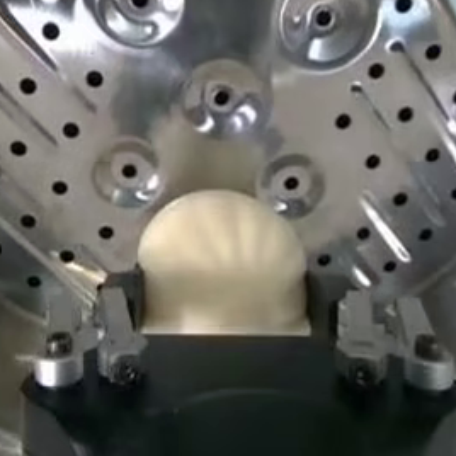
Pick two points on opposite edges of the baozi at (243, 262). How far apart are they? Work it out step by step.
Physical size ~ 6.6 cm
Edge pixels: (140, 262), (305, 262)
Size in pixels = 305 - 140 = 165 px
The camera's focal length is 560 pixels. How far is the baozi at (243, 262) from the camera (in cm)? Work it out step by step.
Distance = focal length * physical size / size in pixels = 560 * 6.6 / 165 = 22.4 cm
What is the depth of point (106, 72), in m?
0.225
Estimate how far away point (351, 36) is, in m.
0.223
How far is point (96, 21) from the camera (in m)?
0.216
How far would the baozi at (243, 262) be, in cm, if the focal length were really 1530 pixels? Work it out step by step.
Distance = focal length * physical size / size in pixels = 1530 * 6.6 / 165 = 61.2 cm
